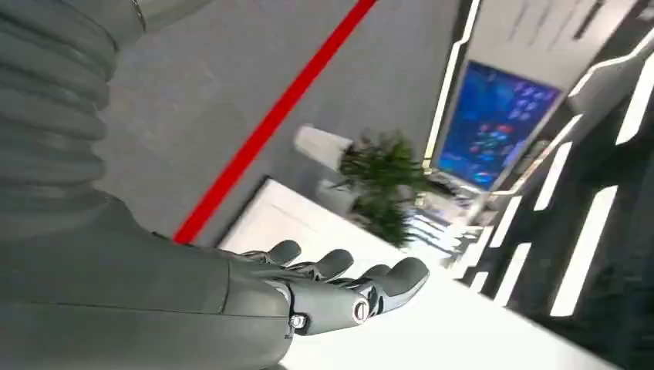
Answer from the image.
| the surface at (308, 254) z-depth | 2.3 m |
